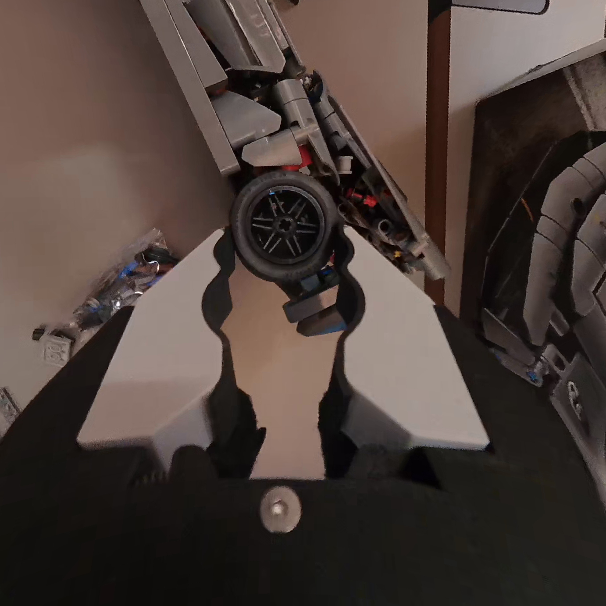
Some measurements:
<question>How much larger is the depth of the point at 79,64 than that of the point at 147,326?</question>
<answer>11.4 cm</answer>
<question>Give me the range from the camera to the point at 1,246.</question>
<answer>21.1 cm</answer>
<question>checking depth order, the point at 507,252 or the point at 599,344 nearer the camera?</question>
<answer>the point at 599,344</answer>
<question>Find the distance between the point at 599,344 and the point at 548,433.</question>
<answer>19.6 cm</answer>
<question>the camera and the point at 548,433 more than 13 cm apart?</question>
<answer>no</answer>
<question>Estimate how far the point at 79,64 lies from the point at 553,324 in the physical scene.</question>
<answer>34.7 cm</answer>
